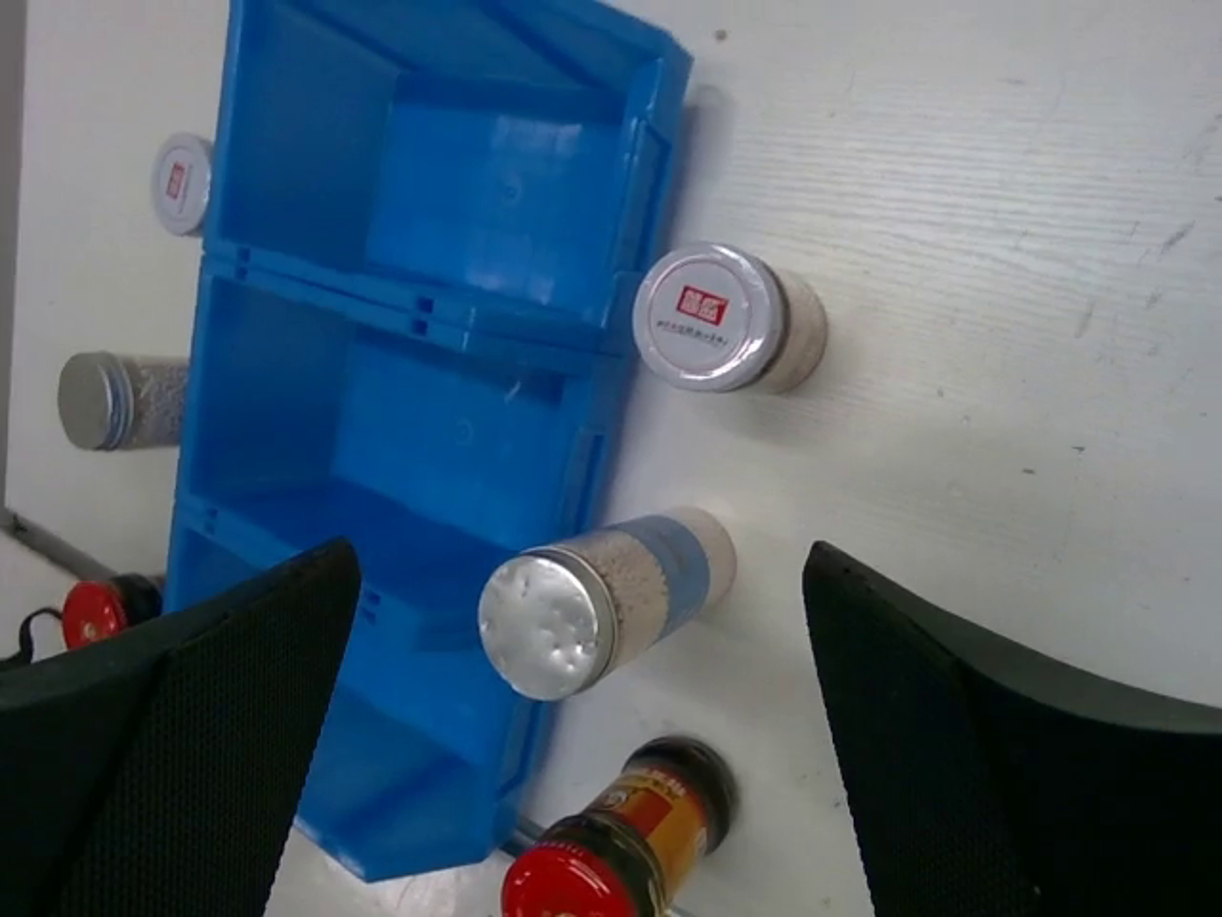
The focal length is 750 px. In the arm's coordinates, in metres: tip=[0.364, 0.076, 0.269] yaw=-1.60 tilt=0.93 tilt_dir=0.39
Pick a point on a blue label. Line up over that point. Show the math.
Blue label: pixel (669, 539)
Going straight down, the gripper lands at: (843, 476)
Gap right in the picture ≈ -0.067 m
Gap up in the picture ≈ -0.029 m
Picture right, in the arm's axes = (cos(yaw), sin(yaw)) = (cos(-1.60), sin(-1.60)) = (-0.029, -1.000)
Picture up, in the arm's axes = (-sin(yaw), cos(yaw)) = (1.000, -0.029)
Move = gap right · picture right + gap up · picture up = -0.067 · (-0.029, -1.000) + (-0.029) · (1.000, -0.029) = (-0.027, 0.068) m
New position = tip + move = (0.364, 0.076) + (-0.027, 0.068) = (0.337, 0.144) m
Distance to move = √((-0.027)² + 0.068²) = 0.073 m
Already lined up (within 0.02 m)? 0.073 ≥ 0.02, so no
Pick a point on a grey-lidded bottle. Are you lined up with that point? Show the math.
Grey-lidded bottle: pixel (121, 402)
Going straight down, the gripper lands at: (843, 476)
Gap right in the picture ≈ -0.378 m
Gap up in the picture ≈ 0.035 m
Picture right, in the arm's axes = (cos(yaw), sin(yaw)) = (cos(-1.60), sin(-1.60)) = (-0.029, -1.000)
Picture up, in the arm's axes = (-sin(yaw), cos(yaw)) = (1.000, -0.029)
Move = gap right · picture right + gap up · picture up = -0.378 · (-0.029, -1.000) + 0.035 · (1.000, -0.029) = (0.046, 0.377) m
New position = tip + move = (0.364, 0.076) + (0.046, 0.377) = (0.410, 0.453) m
Distance to move = √(0.046² + 0.377²) = 0.380 m
Lined up (within 0.02 m)? 0.380 ≥ 0.02, so no
